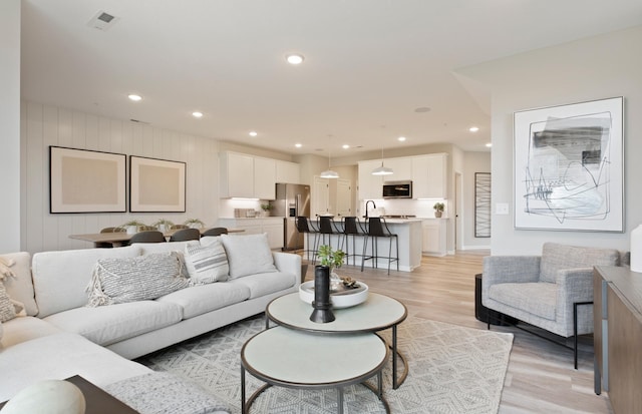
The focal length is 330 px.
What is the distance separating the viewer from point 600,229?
2914 millimetres

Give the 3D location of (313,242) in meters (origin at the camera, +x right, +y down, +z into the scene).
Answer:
(-0.16, 0.75, 7.05)

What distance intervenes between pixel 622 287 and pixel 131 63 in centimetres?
445

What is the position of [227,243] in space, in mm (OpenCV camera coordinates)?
(-969, 373, 3389)

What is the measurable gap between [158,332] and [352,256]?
14.9 feet

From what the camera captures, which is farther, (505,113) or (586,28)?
(505,113)

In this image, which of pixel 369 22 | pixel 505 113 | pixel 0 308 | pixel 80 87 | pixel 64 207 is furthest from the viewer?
pixel 64 207

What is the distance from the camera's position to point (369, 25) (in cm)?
283

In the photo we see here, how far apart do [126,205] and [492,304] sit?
19.4ft

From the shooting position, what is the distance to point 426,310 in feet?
11.8

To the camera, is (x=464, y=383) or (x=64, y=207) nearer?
(x=464, y=383)

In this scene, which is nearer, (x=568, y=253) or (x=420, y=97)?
(x=568, y=253)

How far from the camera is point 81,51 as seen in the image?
10.8 ft

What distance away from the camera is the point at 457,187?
8680mm

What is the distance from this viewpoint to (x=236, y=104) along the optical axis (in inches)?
193

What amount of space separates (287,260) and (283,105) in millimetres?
2501

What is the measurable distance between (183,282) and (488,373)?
2414mm

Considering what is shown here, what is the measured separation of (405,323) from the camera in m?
3.17

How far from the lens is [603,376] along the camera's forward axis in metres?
1.75

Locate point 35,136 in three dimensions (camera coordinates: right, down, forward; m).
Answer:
(-4.24, -1.04, 4.88)

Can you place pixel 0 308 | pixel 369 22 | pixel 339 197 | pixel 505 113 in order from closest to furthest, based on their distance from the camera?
pixel 0 308 → pixel 369 22 → pixel 505 113 → pixel 339 197

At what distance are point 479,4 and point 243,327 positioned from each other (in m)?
3.36

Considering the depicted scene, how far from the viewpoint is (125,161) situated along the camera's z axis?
5883 millimetres
